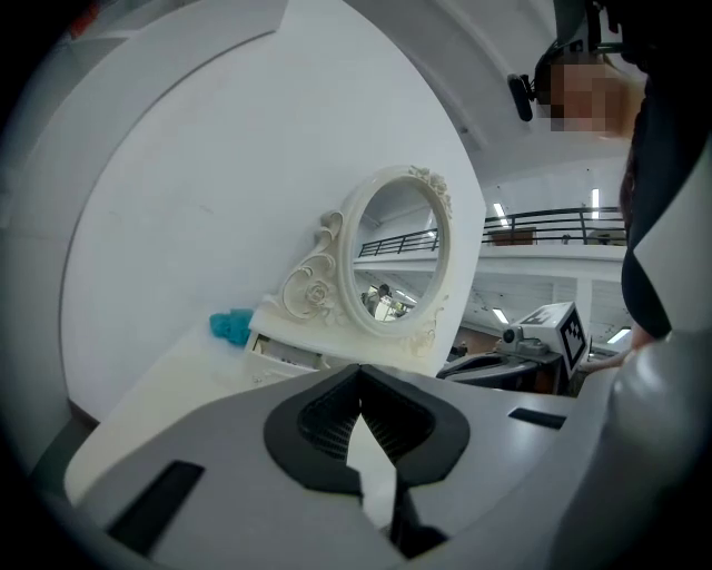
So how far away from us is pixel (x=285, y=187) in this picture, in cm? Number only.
41.1
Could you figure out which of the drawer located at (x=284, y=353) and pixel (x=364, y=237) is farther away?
pixel (x=364, y=237)
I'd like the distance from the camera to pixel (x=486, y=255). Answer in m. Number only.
2.795
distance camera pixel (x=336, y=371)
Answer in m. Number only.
0.095
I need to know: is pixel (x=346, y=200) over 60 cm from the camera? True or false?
False.
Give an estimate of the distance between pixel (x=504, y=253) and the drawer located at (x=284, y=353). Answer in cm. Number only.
355.0
